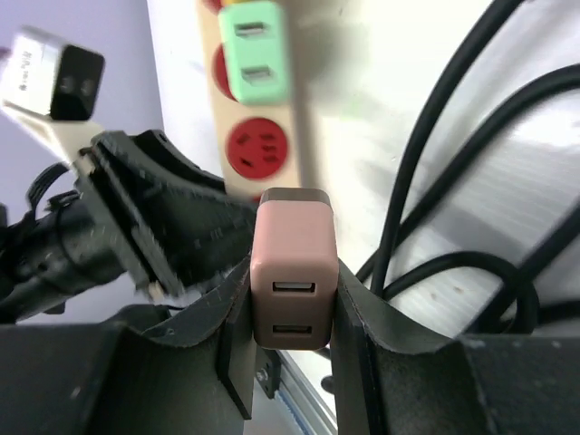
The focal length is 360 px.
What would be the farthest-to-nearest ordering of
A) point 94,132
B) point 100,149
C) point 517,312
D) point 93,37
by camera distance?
1. point 93,37
2. point 94,132
3. point 100,149
4. point 517,312

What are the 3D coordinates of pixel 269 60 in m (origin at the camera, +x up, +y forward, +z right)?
(0.071, 0.155, -0.012)

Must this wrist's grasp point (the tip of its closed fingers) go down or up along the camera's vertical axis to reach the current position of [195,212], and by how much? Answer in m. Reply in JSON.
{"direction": "up", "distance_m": 0.024}

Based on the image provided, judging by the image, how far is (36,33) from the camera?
176 millimetres

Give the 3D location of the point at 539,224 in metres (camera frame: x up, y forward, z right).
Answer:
(0.000, 0.122, 0.084)

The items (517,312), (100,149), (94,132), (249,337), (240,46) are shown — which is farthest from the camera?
(94,132)

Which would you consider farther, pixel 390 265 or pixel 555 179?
pixel 390 265

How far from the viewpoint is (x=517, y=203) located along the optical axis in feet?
0.417

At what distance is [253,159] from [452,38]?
11.2 cm

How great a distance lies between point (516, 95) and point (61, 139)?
209 mm

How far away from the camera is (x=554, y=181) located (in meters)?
0.115

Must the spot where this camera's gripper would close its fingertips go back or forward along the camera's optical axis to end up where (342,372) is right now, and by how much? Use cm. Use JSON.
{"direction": "back", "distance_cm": 5.4}

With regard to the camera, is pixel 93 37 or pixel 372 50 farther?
pixel 93 37

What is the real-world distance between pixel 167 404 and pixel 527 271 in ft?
0.405

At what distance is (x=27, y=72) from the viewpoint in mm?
177

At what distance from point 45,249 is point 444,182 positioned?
0.219 metres

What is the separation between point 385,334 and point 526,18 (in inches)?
4.31

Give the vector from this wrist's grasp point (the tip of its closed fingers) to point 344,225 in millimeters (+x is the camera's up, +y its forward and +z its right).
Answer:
(17, 67, 30)

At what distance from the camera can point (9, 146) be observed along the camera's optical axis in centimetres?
46.1

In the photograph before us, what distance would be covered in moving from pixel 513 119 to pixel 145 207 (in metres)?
0.174

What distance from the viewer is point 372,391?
0.201ft

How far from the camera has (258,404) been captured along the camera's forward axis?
1.447ft

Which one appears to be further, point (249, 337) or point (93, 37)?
point (93, 37)

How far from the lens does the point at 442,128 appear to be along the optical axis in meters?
0.144

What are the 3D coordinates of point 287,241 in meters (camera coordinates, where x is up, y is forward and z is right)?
(-0.006, 0.109, -0.003)

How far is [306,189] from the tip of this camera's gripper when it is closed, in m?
0.034

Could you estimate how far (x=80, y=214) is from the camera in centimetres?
20.6
